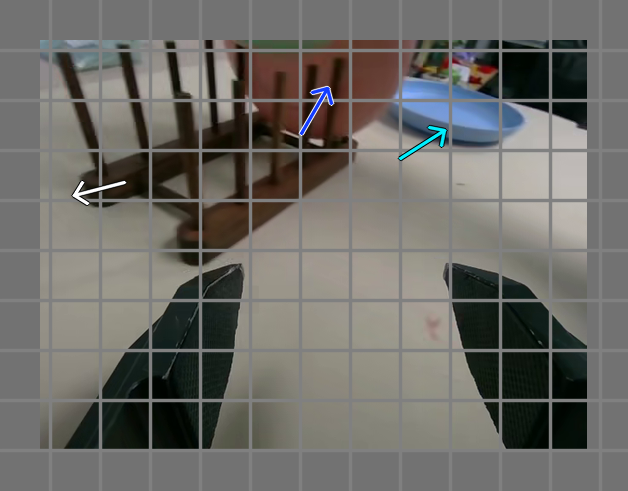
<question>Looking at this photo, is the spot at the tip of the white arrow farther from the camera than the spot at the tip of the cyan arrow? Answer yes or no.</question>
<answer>No.</answer>
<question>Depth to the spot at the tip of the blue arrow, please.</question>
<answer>10.9 inches.</answer>
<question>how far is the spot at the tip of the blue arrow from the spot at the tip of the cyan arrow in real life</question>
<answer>7.9 inches.</answer>
